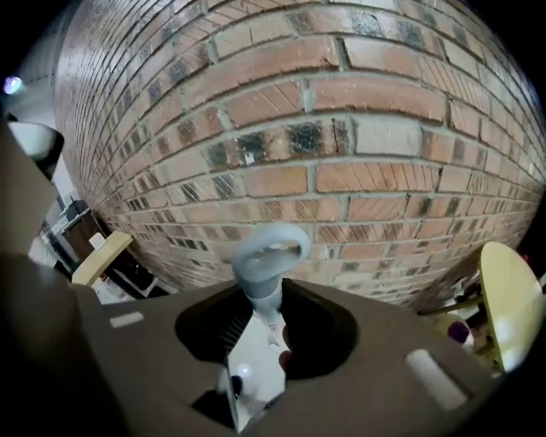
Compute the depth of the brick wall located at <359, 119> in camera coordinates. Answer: 12.8 centimetres
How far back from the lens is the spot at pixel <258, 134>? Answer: 17.0 centimetres
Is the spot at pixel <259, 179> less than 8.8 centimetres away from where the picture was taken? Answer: No
